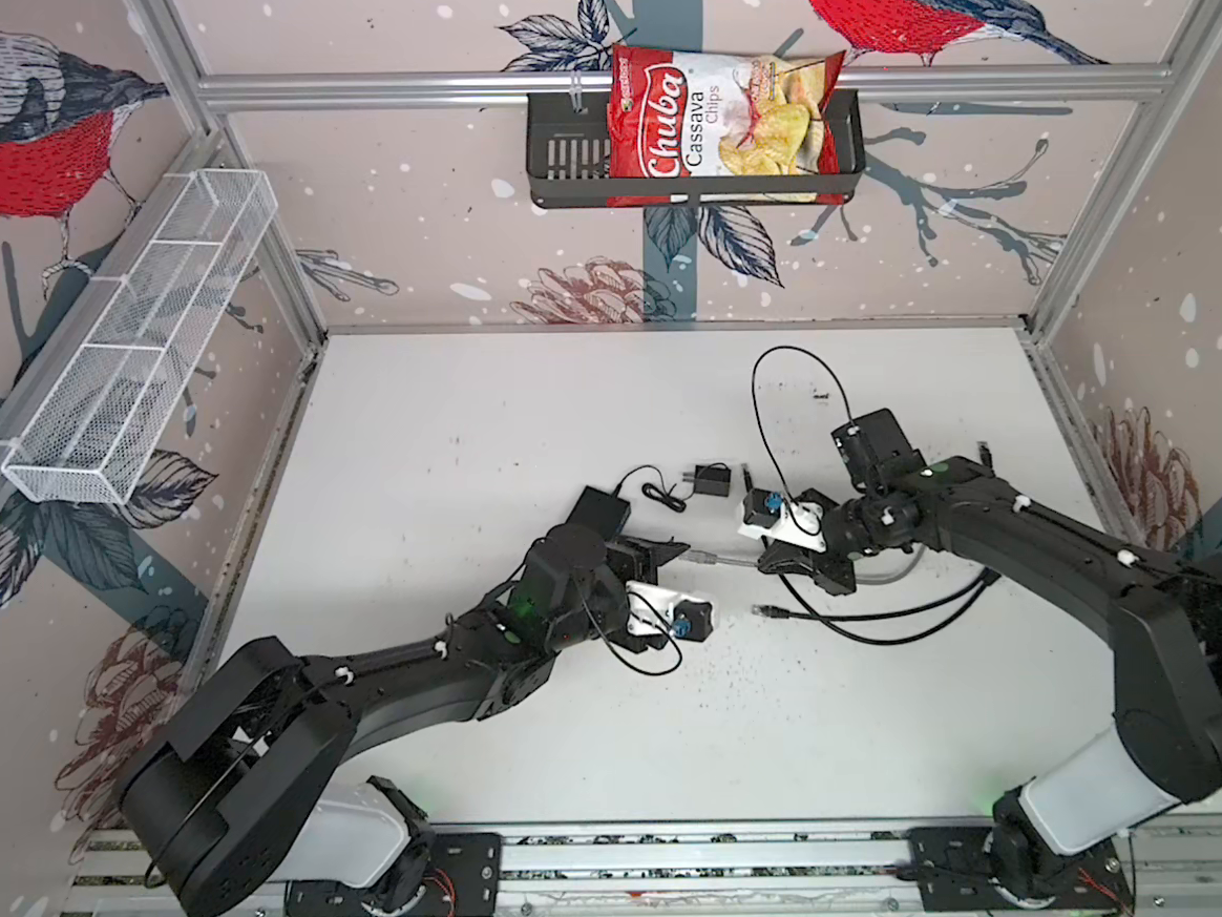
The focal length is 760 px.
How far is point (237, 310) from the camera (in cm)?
108.6
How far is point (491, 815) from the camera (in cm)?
80.8
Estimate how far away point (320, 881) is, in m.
0.736
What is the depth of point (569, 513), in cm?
99.6
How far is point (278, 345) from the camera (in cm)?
120.8
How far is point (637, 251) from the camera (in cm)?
119.9
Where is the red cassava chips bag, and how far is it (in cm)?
(676, 112), 90.9 cm
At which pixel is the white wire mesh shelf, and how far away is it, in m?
(86, 435), 0.716 m
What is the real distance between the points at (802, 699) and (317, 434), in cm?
76.8
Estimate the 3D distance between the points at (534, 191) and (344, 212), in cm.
36.7
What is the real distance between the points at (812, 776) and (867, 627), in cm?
18.3
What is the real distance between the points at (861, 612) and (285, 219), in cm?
97.1
